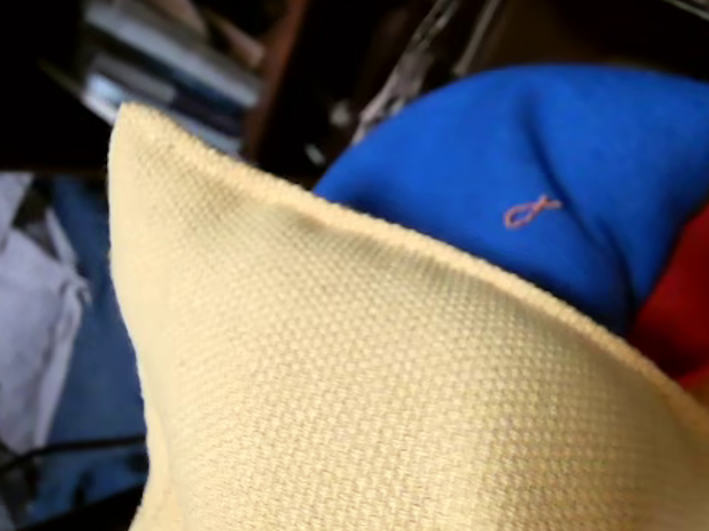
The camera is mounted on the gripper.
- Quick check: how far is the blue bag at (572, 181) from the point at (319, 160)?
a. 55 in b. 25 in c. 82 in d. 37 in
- b
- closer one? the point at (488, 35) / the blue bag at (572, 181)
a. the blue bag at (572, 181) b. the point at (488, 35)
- a
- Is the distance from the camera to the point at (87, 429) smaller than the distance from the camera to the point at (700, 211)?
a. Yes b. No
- b
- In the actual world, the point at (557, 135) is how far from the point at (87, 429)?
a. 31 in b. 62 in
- a
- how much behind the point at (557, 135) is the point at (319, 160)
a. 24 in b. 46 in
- a
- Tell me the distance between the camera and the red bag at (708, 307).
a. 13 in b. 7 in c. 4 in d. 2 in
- c
